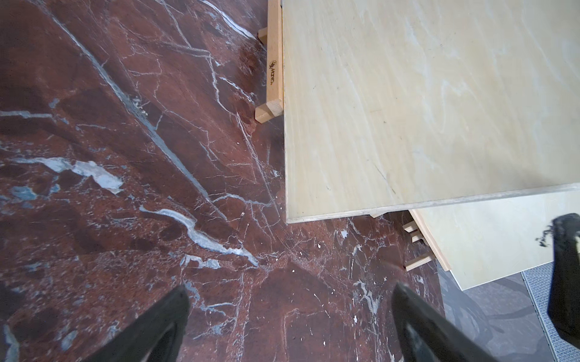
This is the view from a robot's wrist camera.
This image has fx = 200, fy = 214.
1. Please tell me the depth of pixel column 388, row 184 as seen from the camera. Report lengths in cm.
Its depth is about 17.5 centimetres.
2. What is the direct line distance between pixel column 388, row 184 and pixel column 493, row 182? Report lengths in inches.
Roughly 2.7 inches in a straight line.
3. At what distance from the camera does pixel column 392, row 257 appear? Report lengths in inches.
18.7 inches, roughly.
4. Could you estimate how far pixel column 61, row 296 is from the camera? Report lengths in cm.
Looks like 12.8 centimetres.
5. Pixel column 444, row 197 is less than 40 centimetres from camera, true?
Yes.
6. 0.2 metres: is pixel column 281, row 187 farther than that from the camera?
Yes.
